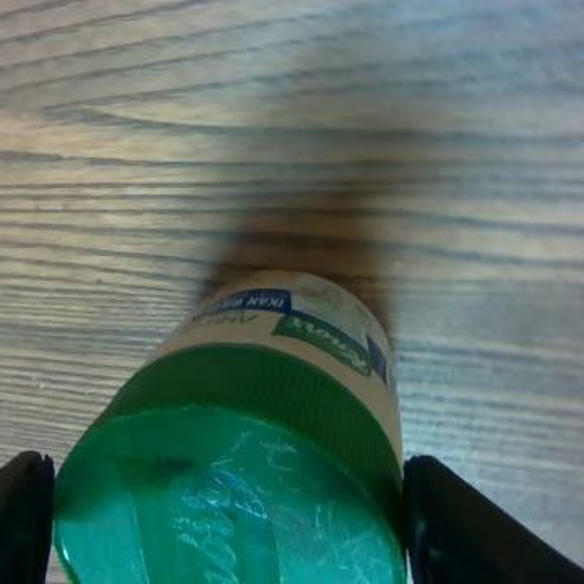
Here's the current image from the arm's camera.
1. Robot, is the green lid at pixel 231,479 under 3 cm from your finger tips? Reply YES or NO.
YES
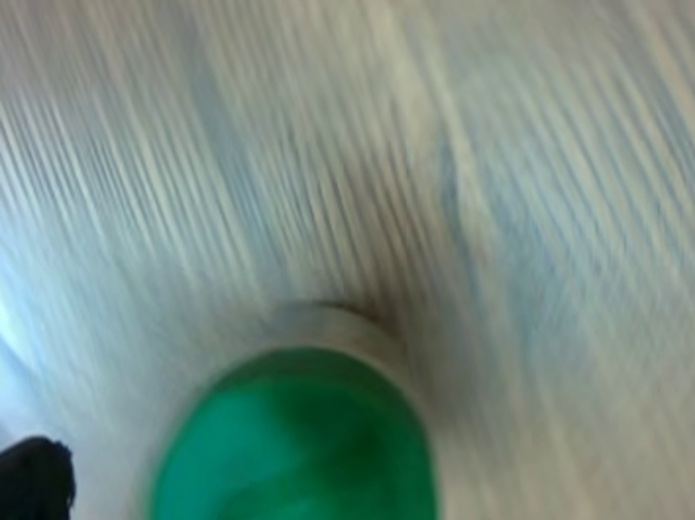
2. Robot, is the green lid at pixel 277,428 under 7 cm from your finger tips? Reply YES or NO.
YES
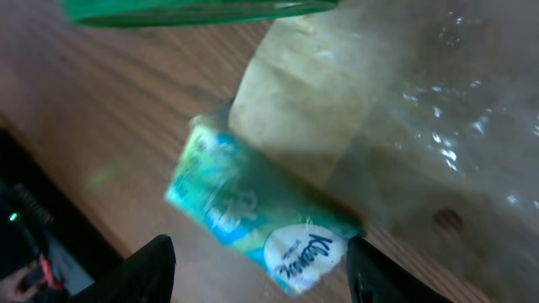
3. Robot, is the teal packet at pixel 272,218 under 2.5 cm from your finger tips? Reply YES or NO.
YES
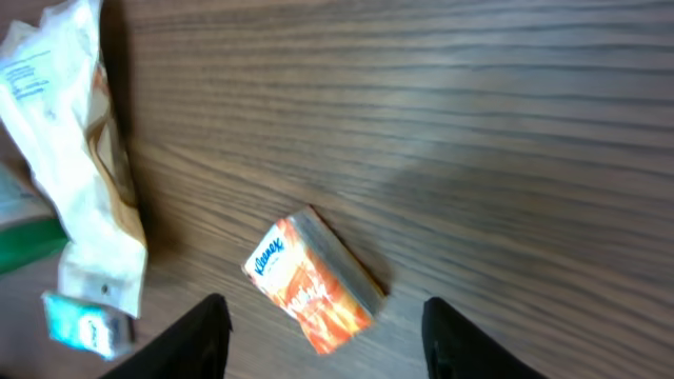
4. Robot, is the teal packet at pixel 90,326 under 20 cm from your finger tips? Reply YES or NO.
NO
